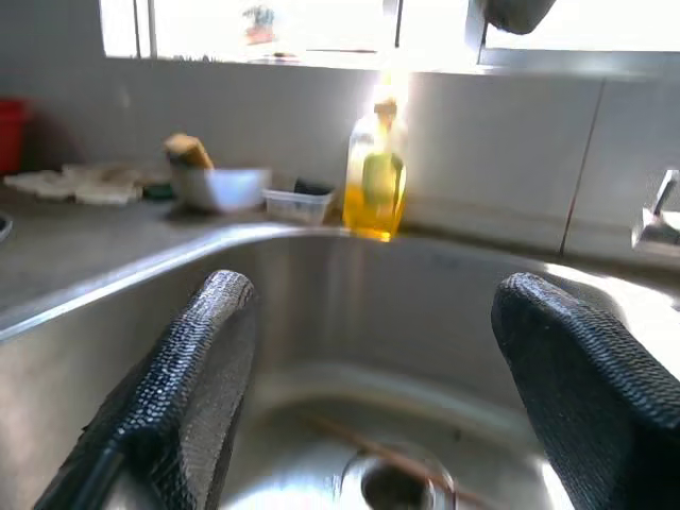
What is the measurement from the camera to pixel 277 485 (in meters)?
0.402

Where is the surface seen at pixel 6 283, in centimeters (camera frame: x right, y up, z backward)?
(-23.6, -2.3, -30.4)

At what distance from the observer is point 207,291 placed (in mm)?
83

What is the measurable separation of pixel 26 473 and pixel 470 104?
0.500 m

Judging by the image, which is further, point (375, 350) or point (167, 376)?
point (375, 350)

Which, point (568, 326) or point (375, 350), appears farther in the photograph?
point (375, 350)

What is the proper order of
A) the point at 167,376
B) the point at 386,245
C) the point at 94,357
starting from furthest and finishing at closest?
the point at 386,245 > the point at 94,357 > the point at 167,376

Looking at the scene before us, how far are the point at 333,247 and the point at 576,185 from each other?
273 mm

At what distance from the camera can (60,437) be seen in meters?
0.275

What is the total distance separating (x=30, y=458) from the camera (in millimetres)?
257

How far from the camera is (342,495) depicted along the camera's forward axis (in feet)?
1.303

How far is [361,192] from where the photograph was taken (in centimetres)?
48.2

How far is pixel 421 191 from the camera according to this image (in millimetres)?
526

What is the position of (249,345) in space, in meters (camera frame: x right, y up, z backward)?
(-0.020, -0.021, -0.093)

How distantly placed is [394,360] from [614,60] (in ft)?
1.378

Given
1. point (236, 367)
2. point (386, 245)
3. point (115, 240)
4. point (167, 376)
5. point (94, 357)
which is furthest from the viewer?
point (386, 245)

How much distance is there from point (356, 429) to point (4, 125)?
25.74 inches

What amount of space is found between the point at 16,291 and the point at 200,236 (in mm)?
171

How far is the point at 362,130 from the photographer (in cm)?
48.3

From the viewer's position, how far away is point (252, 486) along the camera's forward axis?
39.8cm

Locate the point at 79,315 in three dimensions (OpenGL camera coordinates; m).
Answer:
(-0.172, -0.042, -0.282)

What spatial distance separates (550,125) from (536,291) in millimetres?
434

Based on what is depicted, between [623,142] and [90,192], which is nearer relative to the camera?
[623,142]
